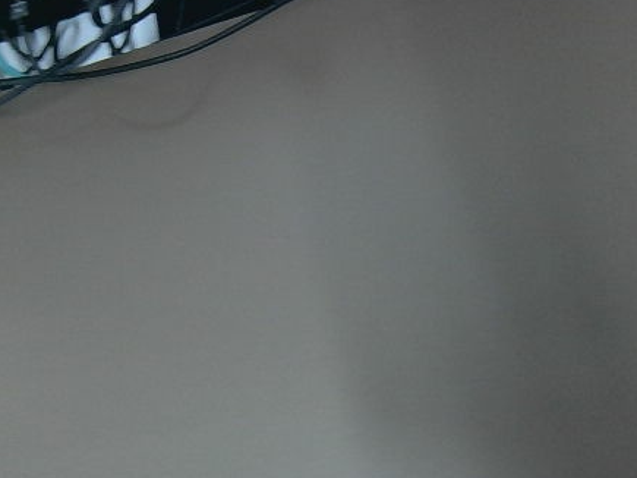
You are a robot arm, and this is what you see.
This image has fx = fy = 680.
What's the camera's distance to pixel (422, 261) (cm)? approx. 40.3 cm
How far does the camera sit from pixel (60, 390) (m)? approx. 0.429 m
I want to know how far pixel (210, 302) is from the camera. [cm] approx. 42.6 cm
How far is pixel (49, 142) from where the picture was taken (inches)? approx. 19.3 in
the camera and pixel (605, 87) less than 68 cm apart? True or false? true
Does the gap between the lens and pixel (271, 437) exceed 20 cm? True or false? true
